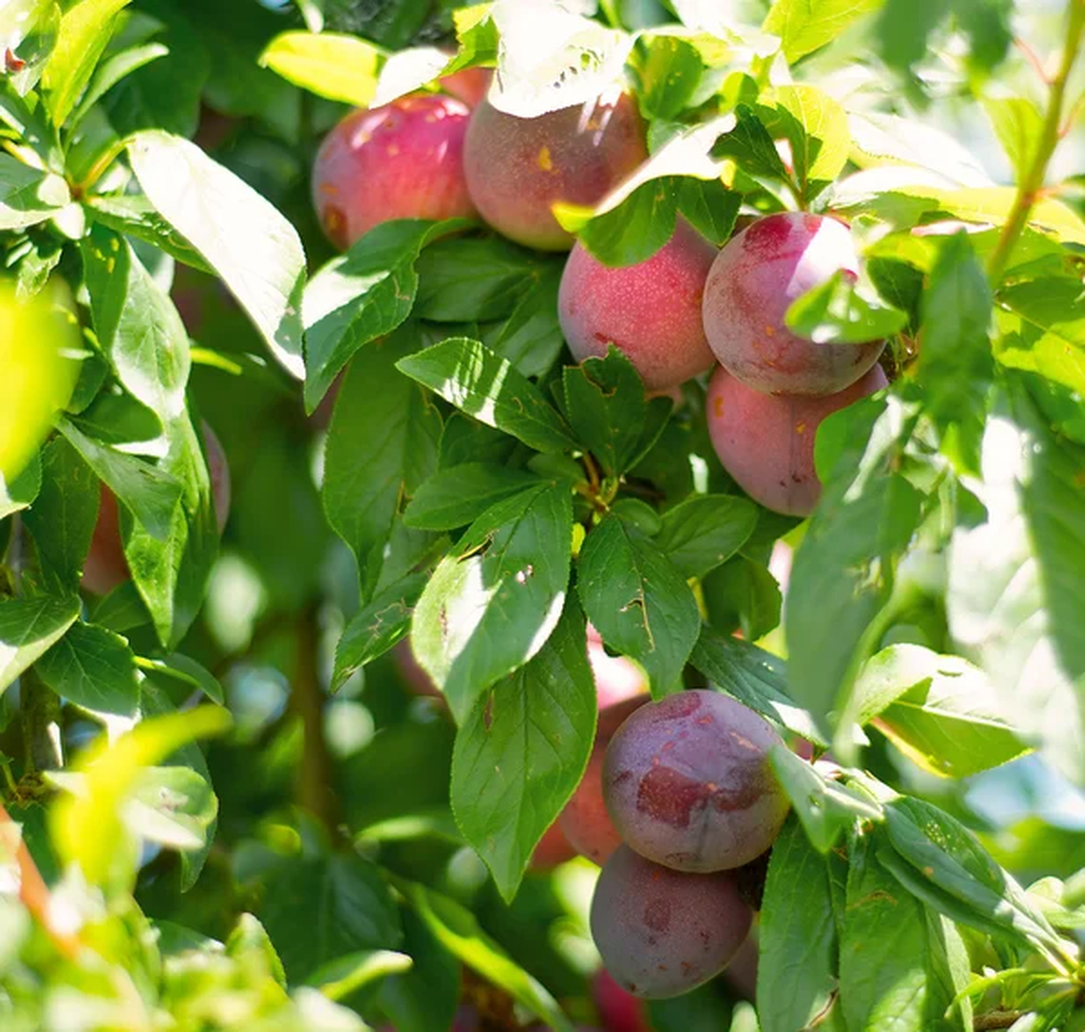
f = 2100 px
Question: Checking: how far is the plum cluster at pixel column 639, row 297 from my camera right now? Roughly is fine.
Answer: 55 cm

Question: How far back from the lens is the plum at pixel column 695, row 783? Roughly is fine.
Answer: 54 cm

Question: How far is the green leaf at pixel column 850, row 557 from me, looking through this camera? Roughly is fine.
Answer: 45 cm

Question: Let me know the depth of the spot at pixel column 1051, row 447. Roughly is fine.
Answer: 47 cm

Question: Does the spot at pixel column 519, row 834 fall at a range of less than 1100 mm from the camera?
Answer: yes

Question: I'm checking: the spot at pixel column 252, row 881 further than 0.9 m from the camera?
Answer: no

